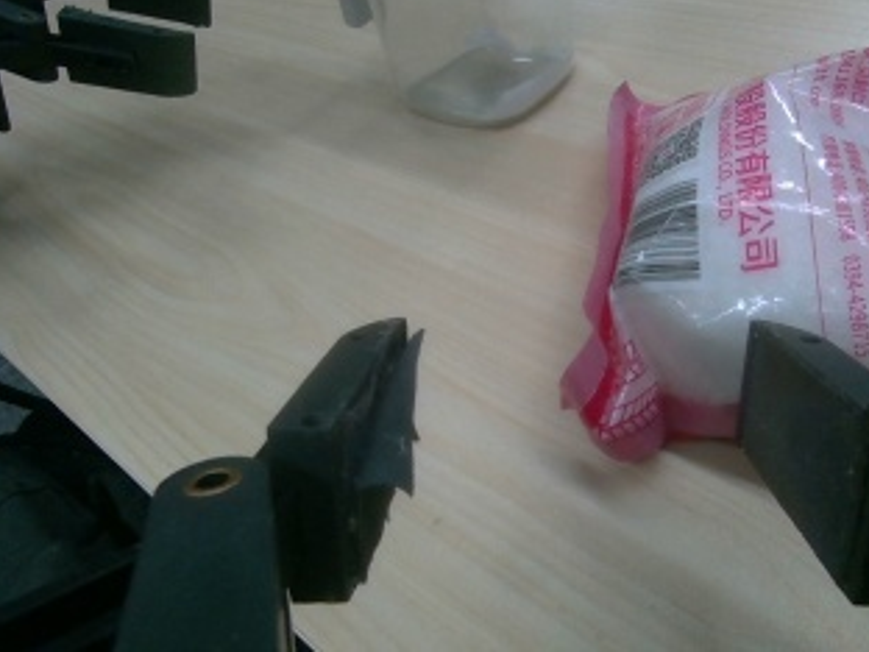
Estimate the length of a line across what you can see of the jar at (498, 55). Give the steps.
Real size ≈ 8.6 cm
Endpoints: (388, 55), (572, 55)
Size in the image = 572 - 388 = 184 px
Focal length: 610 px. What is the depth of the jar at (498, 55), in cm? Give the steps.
Depth = focal length · real size / size in the image = 610 · 8.6 / 184 = 28.5 cm
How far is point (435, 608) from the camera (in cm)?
14.2
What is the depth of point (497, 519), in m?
0.153
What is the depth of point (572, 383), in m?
0.149
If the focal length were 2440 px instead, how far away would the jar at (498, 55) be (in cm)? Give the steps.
Depth = focal length · real size / size in the image = 2440 · 8.6 / 184 = 114.0 cm
